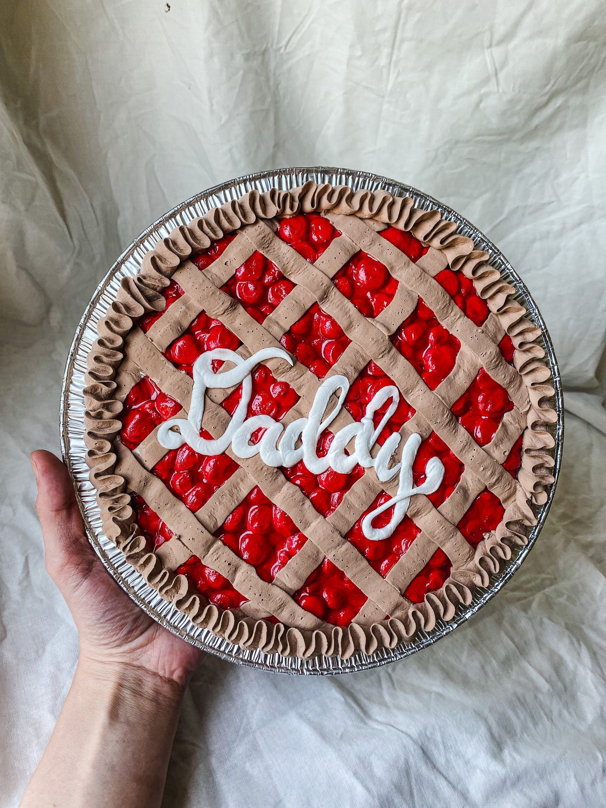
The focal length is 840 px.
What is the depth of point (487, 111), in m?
0.533
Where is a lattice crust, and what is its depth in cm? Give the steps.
Pixel: (366, 343)
Opposite edges: (191, 224), (450, 618)
Size in the image = √((450 − 191)² + (618 − 224)²) = 472 px
True size ≈ 23.5 cm
Depth = focal length × true size ÷ size in the image = 840 × 23.5 ÷ 472 = 41.8 cm
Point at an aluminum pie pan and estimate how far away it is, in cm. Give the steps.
Pixel: (80, 449)
Opposite edges: (266, 667), (278, 170)
Size in the image = √((278 − 266)² + (667 − 170)²) = 497 px
True size ≈ 25.7 cm
Depth = focal length × true size ÷ size in the image = 840 × 25.7 ÷ 497 = 43.4 cm
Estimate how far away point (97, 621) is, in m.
0.470
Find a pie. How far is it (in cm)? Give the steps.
Pixel: (318, 421)
Opposite edges: (234, 201), (401, 641)
Size in the image = √((401 − 234)² + (641 − 201)²) = 471 px
True size ≈ 23.5 cm
Depth = focal length × true size ÷ size in the image = 840 × 23.5 ÷ 471 = 41.9 cm
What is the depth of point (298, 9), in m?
0.509
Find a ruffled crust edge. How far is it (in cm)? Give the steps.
Pixel: (152, 298)
Opposite edges: (106, 314), (533, 524)
Size in the image = √((533 − 106)² + (524 − 314)²) = 476 px
True size ≈ 23.8 cm
Depth = focal length × true size ÷ size in the image = 840 × 23.8 ÷ 476 = 42.0 cm
